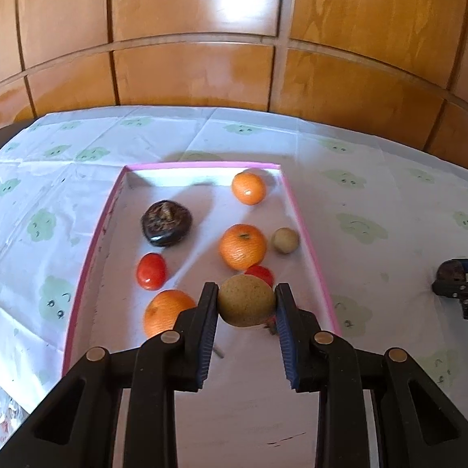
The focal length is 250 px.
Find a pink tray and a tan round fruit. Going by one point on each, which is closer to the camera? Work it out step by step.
Pink tray: pixel (267, 215), depth ≈ 26.2 cm
Tan round fruit: pixel (246, 300), depth ≈ 10.4 cm
Compare the depths: 10.4 < 26.2
Closer: tan round fruit
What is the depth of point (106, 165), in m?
0.312
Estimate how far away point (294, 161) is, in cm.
35.0
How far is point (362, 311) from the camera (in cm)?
19.6
